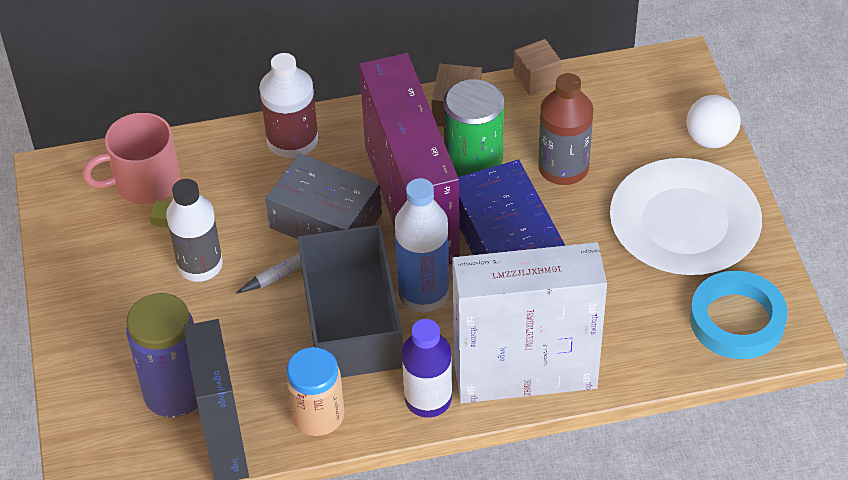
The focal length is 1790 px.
Query: From the camera, how far is the marker near x=273, y=274?
Result: Approximately 7.0 feet.
Query: Camera distance of the box near x=528, y=321?
Result: Approximately 6.3 feet.
Query: how far away is the ball near x=713, y=121 from the camera in this shot
Result: Approximately 7.2 feet.
Query: Which of the surface at x=170, y=391 and the surface at x=562, y=440 is the camera farther from?
Result: The surface at x=562, y=440.
Query: Distance between the surface at x=656, y=5 and the box near x=528, y=321 please
Result: Approximately 5.4 feet.
